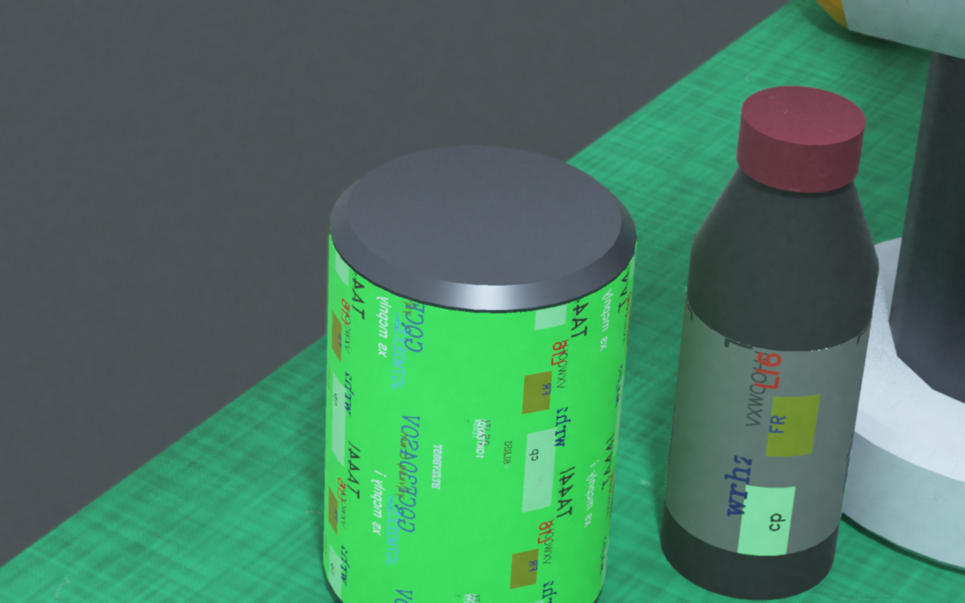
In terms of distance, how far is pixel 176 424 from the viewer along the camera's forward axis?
2123mm

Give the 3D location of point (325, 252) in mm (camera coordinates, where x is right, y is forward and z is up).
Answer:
(-146, 2365, 45)

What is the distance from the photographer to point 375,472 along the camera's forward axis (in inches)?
24.30

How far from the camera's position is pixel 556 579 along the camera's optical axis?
63.3 cm

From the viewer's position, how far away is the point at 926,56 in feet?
3.077

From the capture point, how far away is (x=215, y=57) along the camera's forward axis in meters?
2.685

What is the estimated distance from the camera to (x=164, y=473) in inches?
27.55

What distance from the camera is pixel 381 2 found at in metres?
2.815

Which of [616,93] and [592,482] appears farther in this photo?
[616,93]

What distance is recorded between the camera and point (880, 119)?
2.935 ft

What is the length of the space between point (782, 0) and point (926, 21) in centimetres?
226.4

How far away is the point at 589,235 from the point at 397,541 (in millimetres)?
90

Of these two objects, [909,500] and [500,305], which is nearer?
[500,305]

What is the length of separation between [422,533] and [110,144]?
1943mm

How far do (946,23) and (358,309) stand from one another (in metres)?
0.163

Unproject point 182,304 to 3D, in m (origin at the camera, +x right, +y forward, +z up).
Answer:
(-0.269, 2.278, -0.003)

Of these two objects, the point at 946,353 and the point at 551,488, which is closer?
the point at 551,488
